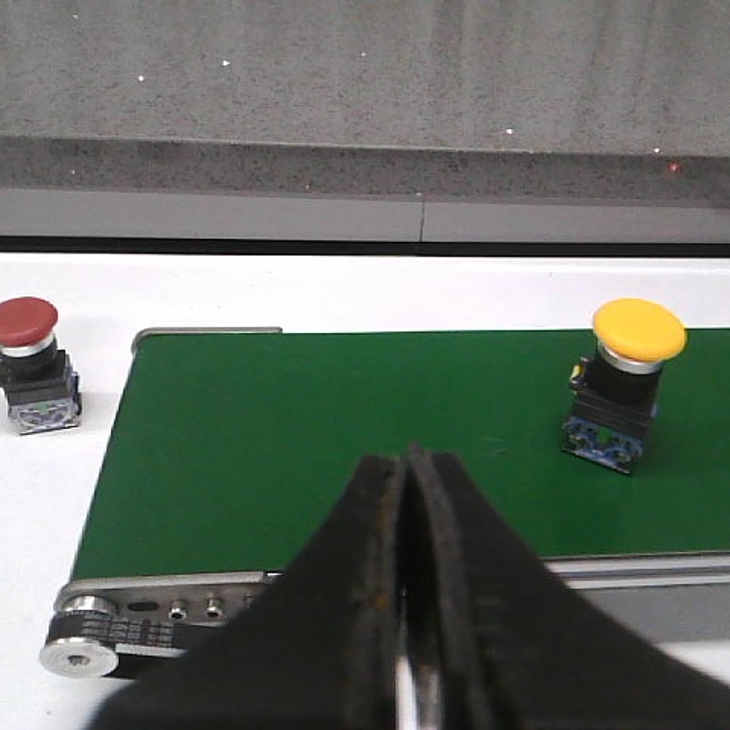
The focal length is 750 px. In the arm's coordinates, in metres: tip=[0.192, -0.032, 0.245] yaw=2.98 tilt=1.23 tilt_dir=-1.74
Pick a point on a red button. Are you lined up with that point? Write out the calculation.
Red button: pixel (15, 323)
Going straight down, the gripper lands: below the picture
Offset right in the picture ≈ -0.195 m
Offset up in the picture ≈ 0.244 m
Picture right, in the arm's axes = (cos(yaw), sin(yaw)) = (cos(2.98), sin(2.98)) = (-0.987, 0.161)
Picture up, in the arm's axes = (-sin(yaw), cos(yaw)) = (-0.161, -0.987)
Move = offset right × picture right + offset up × picture up = -0.195 × (-0.987, 0.161) + 0.244 × (-0.161, -0.987) = (0.153, -0.272) m
New position = tip + move = (0.192, -0.032) + (0.153, -0.272) = (0.345, -0.304) m
Length of the move = √(0.153² + (-0.272)²) = 0.312 m
Lined up (within 0.02 m)? 0.312 ≥ 0.02, so no
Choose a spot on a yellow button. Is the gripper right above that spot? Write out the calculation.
Yellow button: pixel (641, 330)
Going straight down, the gripper lands: below the picture
Offset right in the picture ≈ 0.111 m
Offset up in the picture ≈ 0.183 m
Picture right, in the arm's axes = (cos(yaw), sin(yaw)) = (cos(2.98), sin(2.98)) = (-0.987, 0.161)
Picture up, in the arm's axes = (-sin(yaw), cos(yaw)) = (-0.161, -0.987)
Move = offset right × picture right + offset up × picture up = 0.111 × (-0.987, 0.161) + 0.183 × (-0.161, -0.987) = (-0.139, -0.163) m
New position = tip + move = (0.192, -0.032) + (-0.139, -0.163) = (0.053, -0.195) m
Length of the move = √((-0.139)² + (-0.163)²) = 0.214 m
Lined up (within 0.02 m)? 0.214 ≥ 0.02, so no
